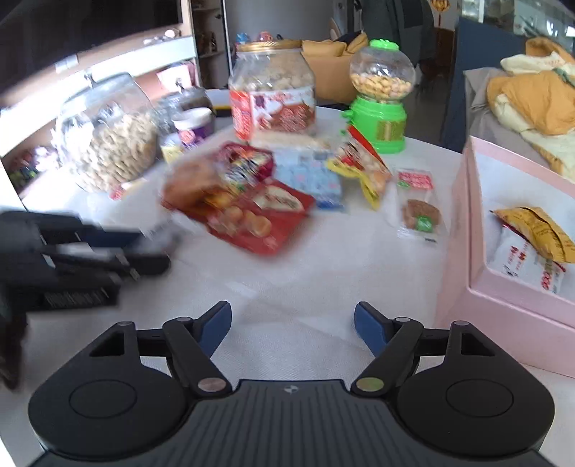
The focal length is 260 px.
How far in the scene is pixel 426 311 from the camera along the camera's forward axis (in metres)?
0.160

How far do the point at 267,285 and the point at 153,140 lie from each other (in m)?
0.542

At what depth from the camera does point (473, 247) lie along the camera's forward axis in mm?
124

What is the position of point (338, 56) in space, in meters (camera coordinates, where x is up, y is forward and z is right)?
(1.028, 1.210, 0.262)

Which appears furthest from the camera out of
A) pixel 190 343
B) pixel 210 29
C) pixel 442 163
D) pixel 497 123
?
pixel 210 29

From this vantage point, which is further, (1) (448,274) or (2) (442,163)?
(2) (442,163)

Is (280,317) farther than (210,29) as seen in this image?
No

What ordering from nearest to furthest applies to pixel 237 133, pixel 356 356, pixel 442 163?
pixel 356 356
pixel 442 163
pixel 237 133

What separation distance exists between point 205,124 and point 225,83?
2.306 metres

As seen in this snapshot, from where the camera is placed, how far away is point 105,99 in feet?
1.417

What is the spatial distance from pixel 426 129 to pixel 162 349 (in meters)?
2.138

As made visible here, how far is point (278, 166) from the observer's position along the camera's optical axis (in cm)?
26.4

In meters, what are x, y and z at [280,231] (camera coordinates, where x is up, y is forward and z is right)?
(0.007, 0.201, -0.008)

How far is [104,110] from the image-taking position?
441 mm

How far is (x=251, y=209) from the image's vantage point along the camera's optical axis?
0.218 metres

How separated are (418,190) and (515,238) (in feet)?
0.365

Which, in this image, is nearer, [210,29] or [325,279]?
[325,279]

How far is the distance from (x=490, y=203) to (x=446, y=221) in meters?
0.080

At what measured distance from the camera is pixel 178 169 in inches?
10.23

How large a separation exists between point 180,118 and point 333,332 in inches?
20.45

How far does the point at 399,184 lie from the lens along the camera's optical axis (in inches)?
10.11

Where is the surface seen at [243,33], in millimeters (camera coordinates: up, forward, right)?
(2387, 2352, -554)

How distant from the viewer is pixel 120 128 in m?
0.495
